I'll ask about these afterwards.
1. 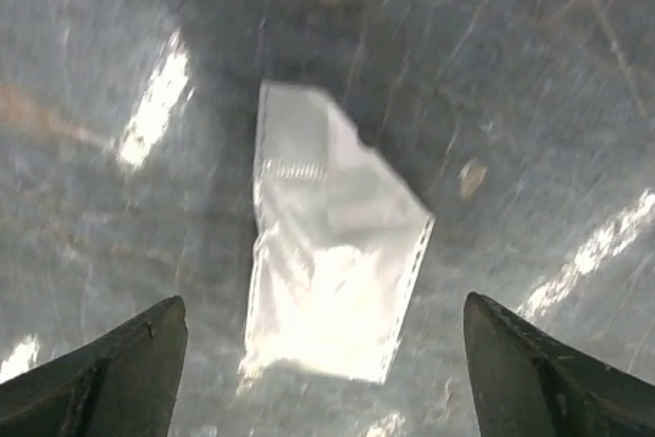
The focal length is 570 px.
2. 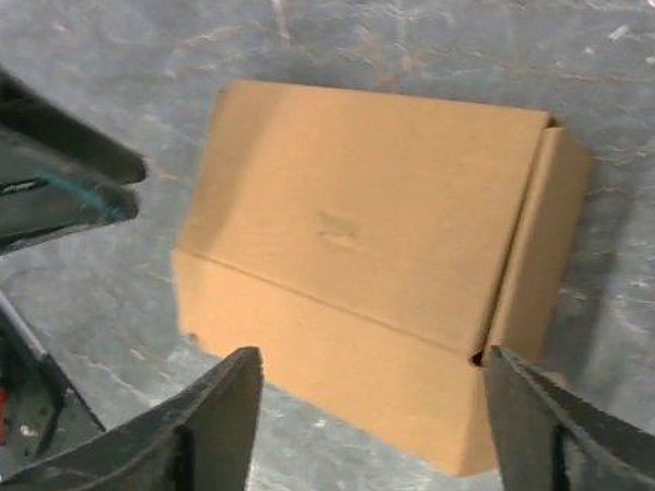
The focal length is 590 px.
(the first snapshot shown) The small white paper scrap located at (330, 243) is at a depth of 15.6 centimetres.
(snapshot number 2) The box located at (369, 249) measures 18.1 centimetres across.
